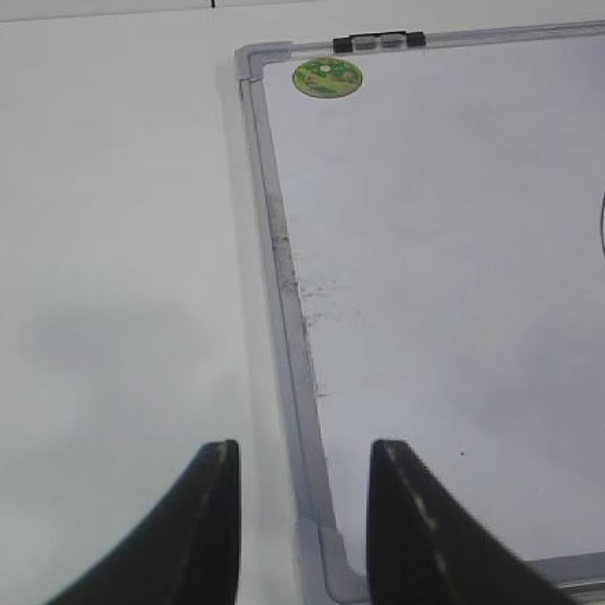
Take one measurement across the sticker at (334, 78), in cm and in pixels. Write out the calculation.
True size ≈ 5.4 cm
Edge pixels: (293, 78), (362, 78)
Apparent size = 362 − 293 = 69 px
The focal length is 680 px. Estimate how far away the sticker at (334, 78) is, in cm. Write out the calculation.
Depth = focal length × true size ÷ apparent size = 680 × 5.4 ÷ 69 = 53.2 cm
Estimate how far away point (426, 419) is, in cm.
34.8
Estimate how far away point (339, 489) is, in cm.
32.6
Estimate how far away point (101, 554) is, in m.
0.311
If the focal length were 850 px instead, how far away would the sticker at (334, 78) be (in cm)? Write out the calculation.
Depth = focal length × true size ÷ apparent size = 850 × 5.4 ÷ 69 = 66.5 cm
